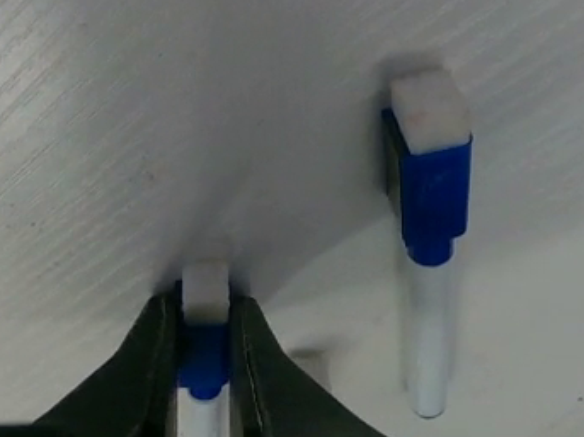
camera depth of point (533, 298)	0.16 meters
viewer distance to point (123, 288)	0.14 meters
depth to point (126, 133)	0.11 meters
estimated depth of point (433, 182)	0.11 meters
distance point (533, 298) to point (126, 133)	0.10 meters
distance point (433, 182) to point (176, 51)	0.05 meters
